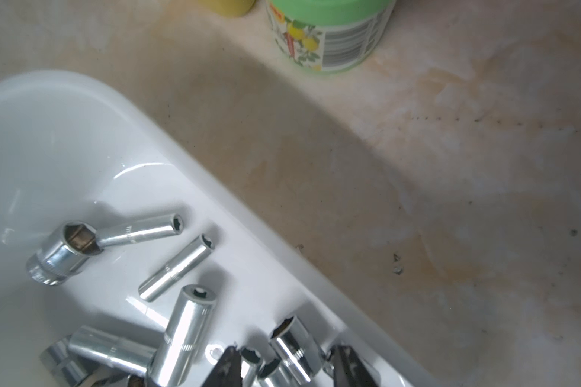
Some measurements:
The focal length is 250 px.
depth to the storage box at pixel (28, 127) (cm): 9.3
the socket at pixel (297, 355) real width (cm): 2.0
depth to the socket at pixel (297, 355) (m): 0.131
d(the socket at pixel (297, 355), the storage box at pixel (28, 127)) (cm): 14.7
